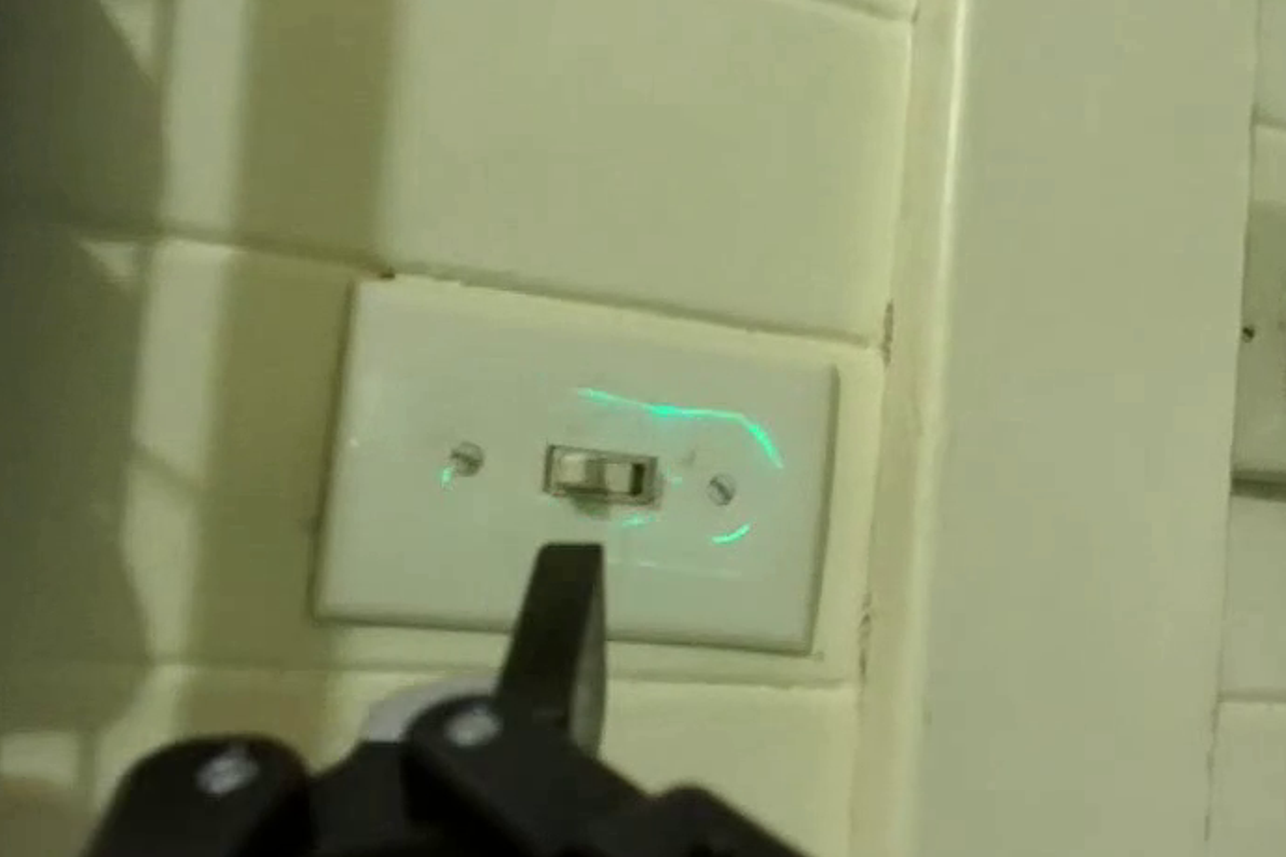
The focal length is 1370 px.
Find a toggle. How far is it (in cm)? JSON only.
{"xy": [601, 477], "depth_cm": 30.4}
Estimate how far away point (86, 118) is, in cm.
26.4
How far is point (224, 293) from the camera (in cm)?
27.4
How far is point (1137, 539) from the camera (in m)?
0.350
